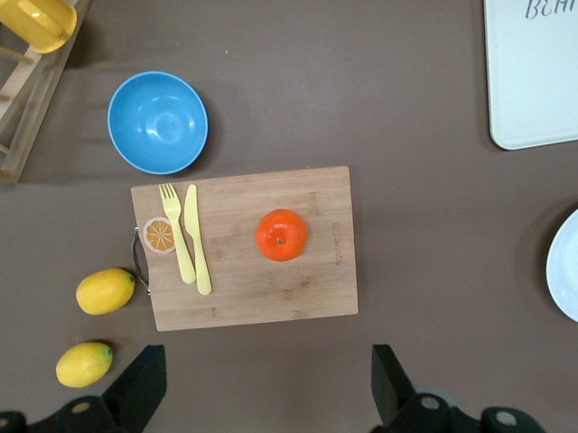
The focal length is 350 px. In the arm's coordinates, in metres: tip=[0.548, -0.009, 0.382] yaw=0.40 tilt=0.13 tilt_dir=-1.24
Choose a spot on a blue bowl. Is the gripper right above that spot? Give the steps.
Blue bowl: pixel (157, 115)
Going straight down, the gripper lands at: (287, 208)
Error right in the picture ~ -0.186 m
Error up in the picture ~ 0.137 m
Picture right, in the arm's axes = (cos(yaw), sin(yaw)) = (cos(0.40), sin(0.40)) = (0.921, 0.389)
Picture up, in the arm's axes = (-sin(yaw), cos(yaw)) = (-0.389, 0.921)
Move = error right * picture right + error up * picture up = -0.186 * (0.921, 0.389) + 0.137 * (-0.389, 0.921) = (-0.225, 0.054) m
Target = tip + move = (0.548, -0.009) + (-0.225, 0.054) = (0.323, 0.045) m
Distance to move = sqrt((-0.225)**2 + 0.054**2) = 0.231 m
Lined up (within 0.02 m)? 0.231 >= 0.02, so no
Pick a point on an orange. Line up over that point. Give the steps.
Orange: pixel (282, 234)
Going straight down, the gripper lands at: (287, 208)
Error right in the picture ~ -0.006 m
Error up in the picture ~ -0.027 m
Picture right, in the arm's axes = (cos(yaw), sin(yaw)) = (cos(0.40), sin(0.40)) = (0.921, 0.389)
Picture up, in the arm's axes = (-sin(yaw), cos(yaw)) = (-0.389, 0.921)
Move = error right * picture right + error up * picture up = -0.006 * (0.921, 0.389) + (-0.027) * (-0.389, 0.921) = (0.005, -0.027) m
Target = tip + move = (0.548, -0.009) + (0.005, -0.027) = (0.553, -0.036) m
Distance to move = sqrt(0.005**2 + (-0.027)**2) = 0.027 m
Lined up to begin with (within 0.02 m)? 0.027 >= 0.02, so no
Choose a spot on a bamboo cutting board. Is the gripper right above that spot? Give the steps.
Bamboo cutting board: pixel (257, 289)
Going straight down, the gripper lands at: (287, 208)
Error right in the picture ~ -0.049 m
Error up in the picture ~ -0.130 m
Picture right, in the arm's axes = (cos(yaw), sin(yaw)) = (cos(0.40), sin(0.40)) = (0.921, 0.389)
Picture up, in the arm's axes = (-sin(yaw), cos(yaw)) = (-0.389, 0.921)
Move = error right * picture right + error up * picture up = -0.049 * (0.921, 0.389) + (-0.130) * (-0.389, 0.921) = (0.005, -0.139) m
Target = tip + move = (0.548, -0.009) + (0.005, -0.139) = (0.553, -0.148) m
Distance to move = sqrt(0.005**2 + (-0.139)**2) = 0.139 m
Lined up (within 0.02 m)? 0.139 >= 0.02, so no
